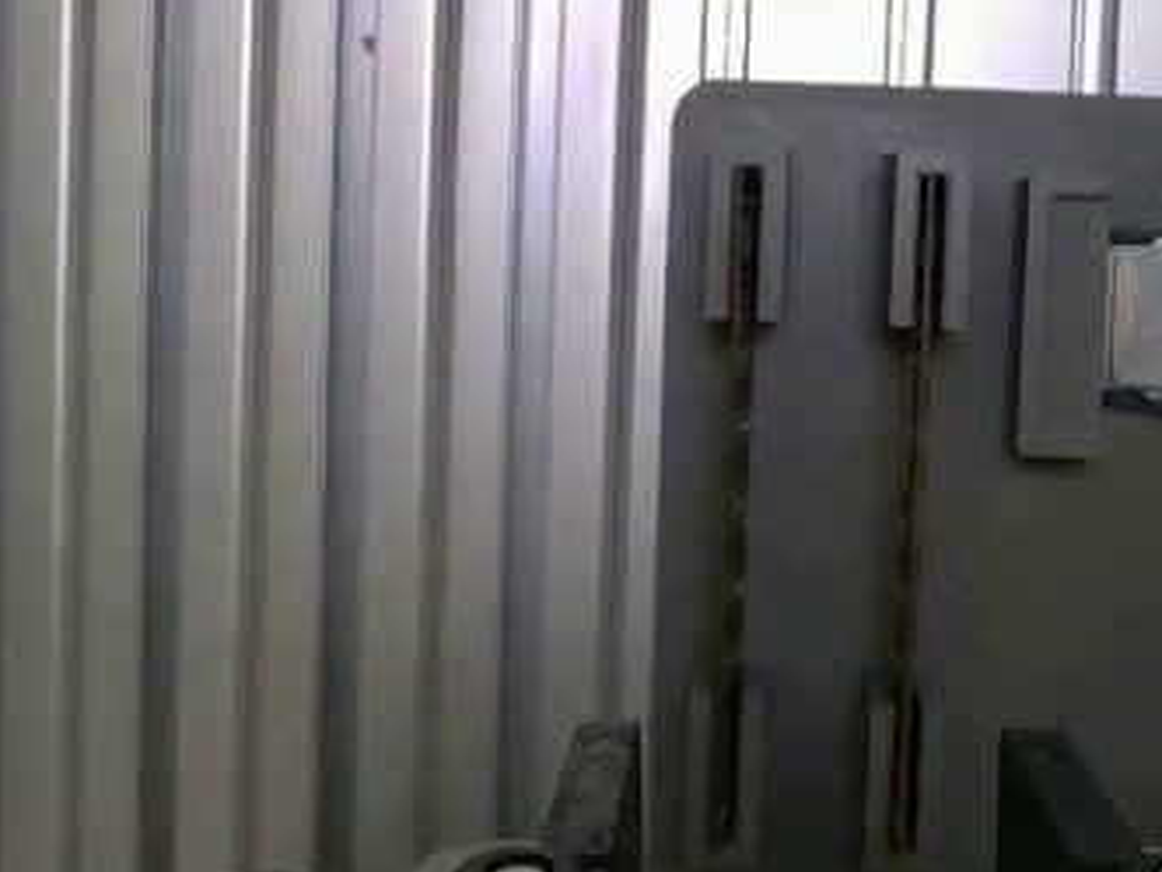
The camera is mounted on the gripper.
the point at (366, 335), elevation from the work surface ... 0.0 in
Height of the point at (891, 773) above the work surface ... 0.7 in
